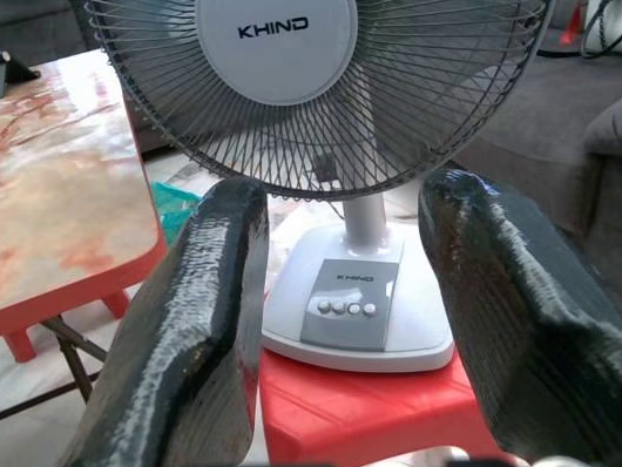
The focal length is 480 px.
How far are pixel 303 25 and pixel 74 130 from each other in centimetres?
34.6

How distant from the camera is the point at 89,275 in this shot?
275mm

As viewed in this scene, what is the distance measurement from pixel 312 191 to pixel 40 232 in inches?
8.01

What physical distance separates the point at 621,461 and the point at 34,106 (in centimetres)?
73.5

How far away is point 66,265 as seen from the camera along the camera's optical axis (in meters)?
0.288

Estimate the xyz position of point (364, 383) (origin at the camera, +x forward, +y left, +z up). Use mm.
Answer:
(541, -59, -169)

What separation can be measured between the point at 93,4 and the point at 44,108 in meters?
0.335

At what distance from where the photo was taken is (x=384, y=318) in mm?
569

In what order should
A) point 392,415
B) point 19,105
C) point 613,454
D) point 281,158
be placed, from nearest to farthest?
point 613,454 → point 281,158 → point 392,415 → point 19,105

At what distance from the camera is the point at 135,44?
0.349 metres

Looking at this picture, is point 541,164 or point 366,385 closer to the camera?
point 366,385

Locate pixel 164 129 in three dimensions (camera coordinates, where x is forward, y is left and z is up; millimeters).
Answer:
(389, 121, 85)

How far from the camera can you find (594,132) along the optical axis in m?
0.841

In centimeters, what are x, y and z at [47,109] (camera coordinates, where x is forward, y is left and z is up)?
(61.0, 34.4, 16.1)

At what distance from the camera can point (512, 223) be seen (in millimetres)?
68

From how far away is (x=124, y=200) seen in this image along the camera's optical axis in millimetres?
350

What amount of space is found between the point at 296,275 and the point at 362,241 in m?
0.101

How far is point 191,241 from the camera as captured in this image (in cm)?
6.8

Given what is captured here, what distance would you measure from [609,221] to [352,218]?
548mm

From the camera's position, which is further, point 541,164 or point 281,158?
point 541,164

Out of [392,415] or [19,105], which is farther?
[19,105]

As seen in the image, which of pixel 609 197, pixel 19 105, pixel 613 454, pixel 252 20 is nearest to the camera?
pixel 613 454

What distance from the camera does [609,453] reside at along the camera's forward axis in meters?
0.064
